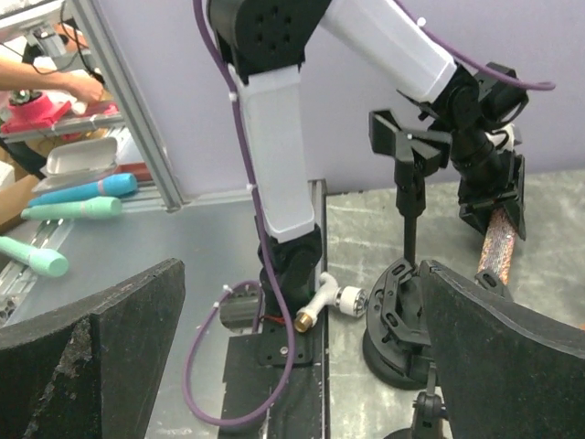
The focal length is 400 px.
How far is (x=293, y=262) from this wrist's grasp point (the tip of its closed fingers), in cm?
32.1

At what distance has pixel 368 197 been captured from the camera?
73.5 cm

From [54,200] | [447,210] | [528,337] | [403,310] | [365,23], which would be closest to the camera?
[528,337]

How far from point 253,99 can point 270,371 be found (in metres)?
0.329

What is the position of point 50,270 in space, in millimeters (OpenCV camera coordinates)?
(-402, 85, 682)

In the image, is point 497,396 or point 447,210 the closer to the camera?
point 497,396

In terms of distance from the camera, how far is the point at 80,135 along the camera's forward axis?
3.919 ft

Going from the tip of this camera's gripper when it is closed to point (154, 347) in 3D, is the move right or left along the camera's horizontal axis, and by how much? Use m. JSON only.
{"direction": "left", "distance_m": 0.045}

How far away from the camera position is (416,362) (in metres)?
0.276

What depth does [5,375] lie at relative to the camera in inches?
2.66

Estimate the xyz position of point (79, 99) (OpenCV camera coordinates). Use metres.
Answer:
(-0.623, -0.352, 1.189)

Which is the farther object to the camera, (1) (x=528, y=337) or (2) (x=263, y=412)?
(2) (x=263, y=412)

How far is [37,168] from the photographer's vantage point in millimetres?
1534

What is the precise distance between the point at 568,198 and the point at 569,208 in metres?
0.027

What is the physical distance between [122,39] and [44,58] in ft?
0.834

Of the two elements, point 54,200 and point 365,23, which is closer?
point 365,23

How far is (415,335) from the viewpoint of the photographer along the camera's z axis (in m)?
0.268

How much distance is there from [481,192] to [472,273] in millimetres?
120

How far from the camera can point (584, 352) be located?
59mm

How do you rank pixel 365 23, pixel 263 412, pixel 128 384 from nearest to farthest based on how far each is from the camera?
pixel 128 384
pixel 365 23
pixel 263 412

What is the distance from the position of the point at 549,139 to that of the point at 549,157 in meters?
0.042

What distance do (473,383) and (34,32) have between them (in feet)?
3.060

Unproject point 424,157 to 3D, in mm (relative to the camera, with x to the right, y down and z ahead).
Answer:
(98, -46, 289)

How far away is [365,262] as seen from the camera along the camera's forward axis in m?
0.615

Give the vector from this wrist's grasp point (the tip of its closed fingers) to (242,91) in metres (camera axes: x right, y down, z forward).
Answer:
(-0.046, -0.131, 0.203)

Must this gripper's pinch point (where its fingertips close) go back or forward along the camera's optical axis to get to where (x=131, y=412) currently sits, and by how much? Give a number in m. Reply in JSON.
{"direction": "back", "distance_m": 0.039}

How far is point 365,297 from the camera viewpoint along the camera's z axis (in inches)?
21.10
